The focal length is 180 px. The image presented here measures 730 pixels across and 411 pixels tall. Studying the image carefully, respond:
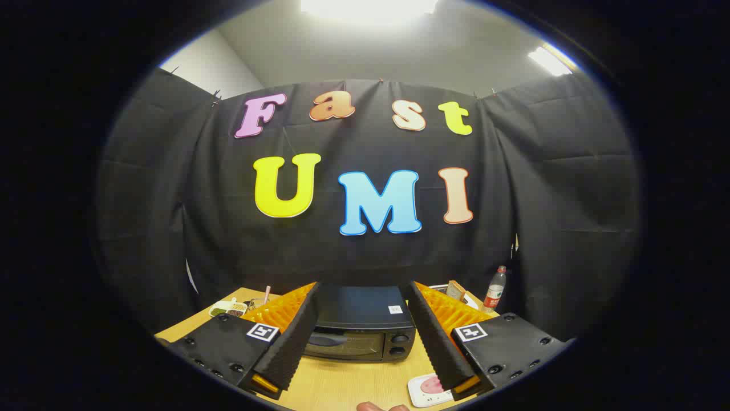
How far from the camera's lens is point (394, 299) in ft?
1.399

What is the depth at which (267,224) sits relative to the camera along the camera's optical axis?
0.687 meters

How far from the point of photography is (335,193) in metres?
0.734

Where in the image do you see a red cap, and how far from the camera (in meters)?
(502, 269), 0.504 meters

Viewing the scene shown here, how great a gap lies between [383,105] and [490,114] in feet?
2.403

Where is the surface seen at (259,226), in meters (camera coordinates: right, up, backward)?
(-0.473, -0.092, -0.681)

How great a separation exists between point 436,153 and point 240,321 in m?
0.916

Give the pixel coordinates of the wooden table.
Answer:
(347, 383)

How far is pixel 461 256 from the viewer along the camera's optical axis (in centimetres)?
78.6

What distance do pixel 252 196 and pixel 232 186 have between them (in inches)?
5.48

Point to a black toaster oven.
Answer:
[361,322]

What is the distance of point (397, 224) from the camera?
0.756m

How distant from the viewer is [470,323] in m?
0.067

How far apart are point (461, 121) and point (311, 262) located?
3.715ft

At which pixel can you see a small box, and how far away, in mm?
[455, 290], 440 mm

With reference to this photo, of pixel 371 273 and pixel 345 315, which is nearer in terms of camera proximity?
pixel 345 315

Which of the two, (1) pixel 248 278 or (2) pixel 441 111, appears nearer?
(1) pixel 248 278

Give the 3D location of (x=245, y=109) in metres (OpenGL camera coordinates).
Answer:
(-0.704, 0.639, -0.694)

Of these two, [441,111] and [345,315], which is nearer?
[345,315]

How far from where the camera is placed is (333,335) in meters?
0.275

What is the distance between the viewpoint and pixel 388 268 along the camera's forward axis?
0.739 metres
